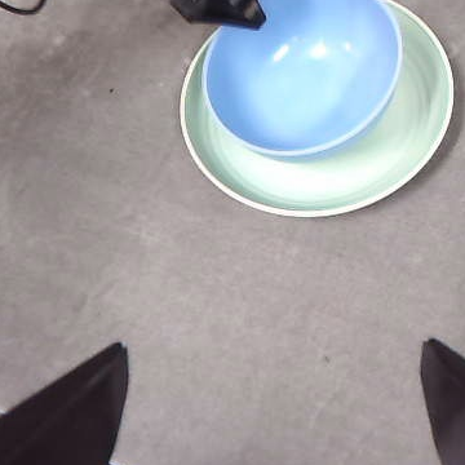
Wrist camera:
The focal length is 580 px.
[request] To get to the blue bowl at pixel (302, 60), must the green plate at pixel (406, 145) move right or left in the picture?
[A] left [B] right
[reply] A
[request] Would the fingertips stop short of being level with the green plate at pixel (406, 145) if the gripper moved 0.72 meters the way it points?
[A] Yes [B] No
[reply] B
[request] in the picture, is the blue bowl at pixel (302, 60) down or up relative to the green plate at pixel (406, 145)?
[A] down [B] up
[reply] B
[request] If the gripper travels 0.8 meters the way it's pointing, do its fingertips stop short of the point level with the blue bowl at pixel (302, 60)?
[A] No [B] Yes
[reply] A
